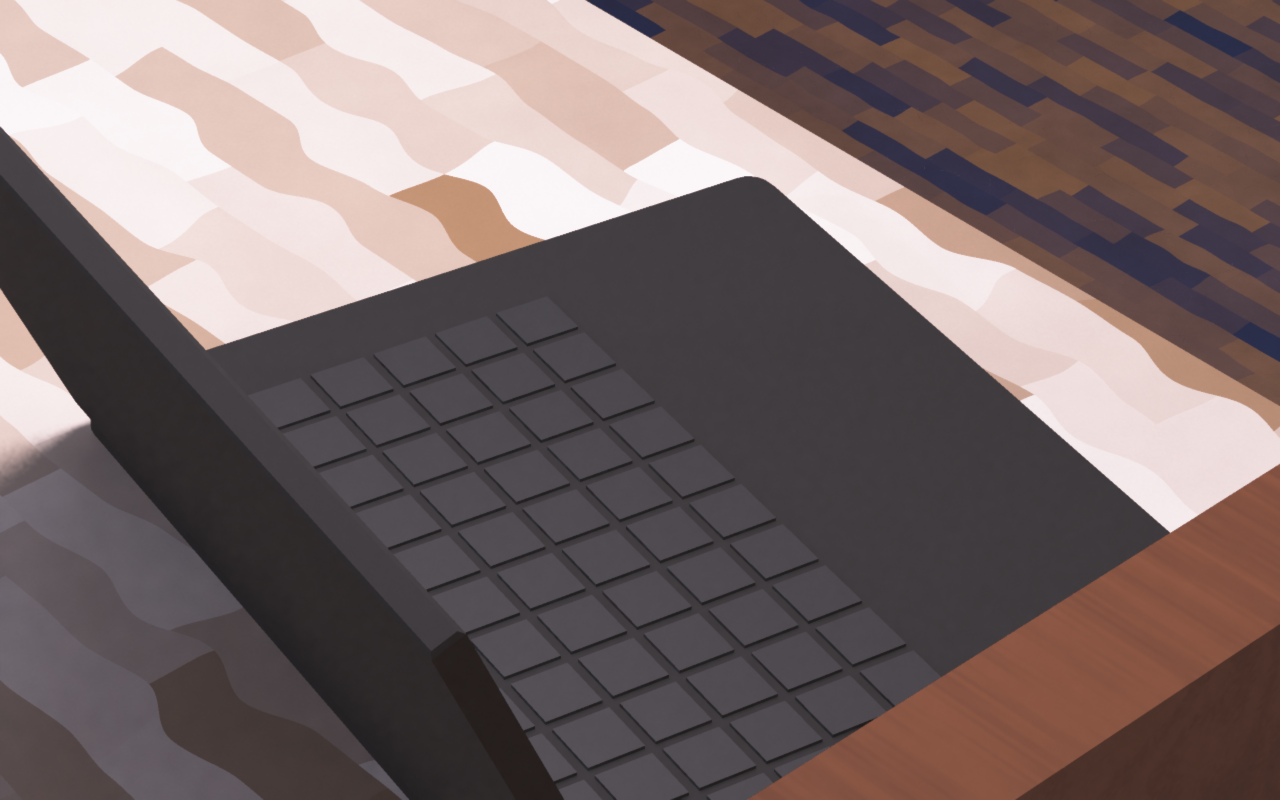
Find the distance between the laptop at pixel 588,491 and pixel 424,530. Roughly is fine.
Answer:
Approximately 5cm
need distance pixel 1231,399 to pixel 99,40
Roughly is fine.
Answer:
Approximately 36cm
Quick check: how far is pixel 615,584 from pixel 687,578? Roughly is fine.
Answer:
Approximately 2cm
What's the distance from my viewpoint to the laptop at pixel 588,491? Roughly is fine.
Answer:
Approximately 111cm
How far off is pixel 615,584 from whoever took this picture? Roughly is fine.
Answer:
Approximately 108cm
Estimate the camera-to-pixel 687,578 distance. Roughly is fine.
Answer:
Approximately 108cm
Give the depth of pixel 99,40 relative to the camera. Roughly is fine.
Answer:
Approximately 129cm
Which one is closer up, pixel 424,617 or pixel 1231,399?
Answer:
Pixel 424,617
